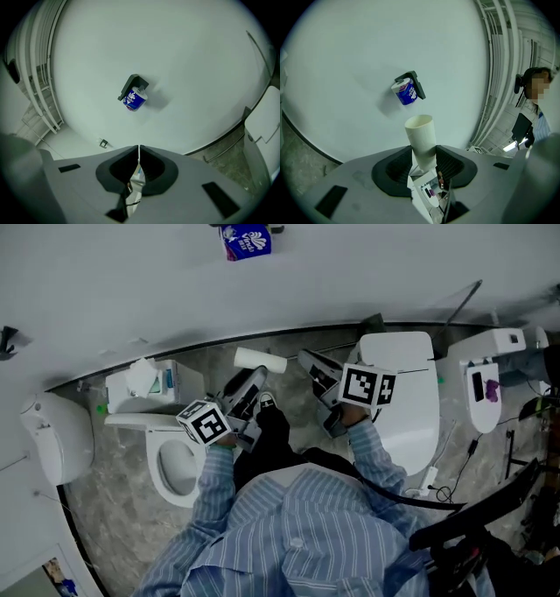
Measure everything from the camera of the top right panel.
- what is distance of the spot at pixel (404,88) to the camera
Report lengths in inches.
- Looks like 11.1 in.
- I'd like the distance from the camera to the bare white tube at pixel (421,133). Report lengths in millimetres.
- Looks like 81 mm.
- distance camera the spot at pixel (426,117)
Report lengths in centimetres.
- It's about 9.8 cm away.
